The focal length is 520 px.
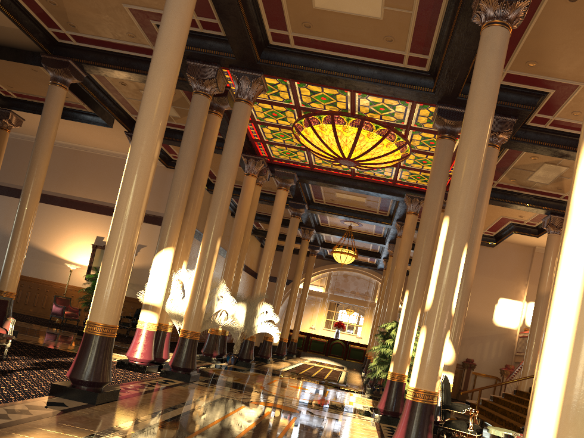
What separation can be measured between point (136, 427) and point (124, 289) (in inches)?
72.4

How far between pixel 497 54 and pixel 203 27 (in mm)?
5546

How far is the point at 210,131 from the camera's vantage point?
1130 cm

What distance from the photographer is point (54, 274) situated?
750 inches

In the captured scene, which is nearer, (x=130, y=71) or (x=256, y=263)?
(x=130, y=71)

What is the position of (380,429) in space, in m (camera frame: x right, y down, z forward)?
(1.47, 3.39, 7.92)

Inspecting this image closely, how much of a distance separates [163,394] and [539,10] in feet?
24.4

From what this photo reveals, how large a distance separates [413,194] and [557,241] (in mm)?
4253

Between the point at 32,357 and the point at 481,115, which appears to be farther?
the point at 32,357

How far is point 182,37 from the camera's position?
23.1 feet

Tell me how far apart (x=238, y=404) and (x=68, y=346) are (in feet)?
17.7

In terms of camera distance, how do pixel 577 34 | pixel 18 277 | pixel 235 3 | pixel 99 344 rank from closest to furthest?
pixel 99 344 < pixel 577 34 < pixel 235 3 < pixel 18 277

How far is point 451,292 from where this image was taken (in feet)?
19.1

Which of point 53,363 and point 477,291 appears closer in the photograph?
point 53,363

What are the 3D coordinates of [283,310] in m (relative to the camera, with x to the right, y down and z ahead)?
(-0.47, 5.54, 31.16)

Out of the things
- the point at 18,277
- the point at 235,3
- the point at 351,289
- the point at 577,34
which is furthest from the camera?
the point at 351,289

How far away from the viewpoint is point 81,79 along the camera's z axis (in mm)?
12378

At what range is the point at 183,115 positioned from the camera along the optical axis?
14.4m

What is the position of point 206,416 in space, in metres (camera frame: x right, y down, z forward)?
(-1.07, 2.50, 6.41)

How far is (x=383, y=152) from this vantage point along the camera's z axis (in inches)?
490

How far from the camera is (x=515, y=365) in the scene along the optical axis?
1822 cm

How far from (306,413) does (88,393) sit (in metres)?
3.60

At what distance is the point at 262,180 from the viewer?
1608 centimetres
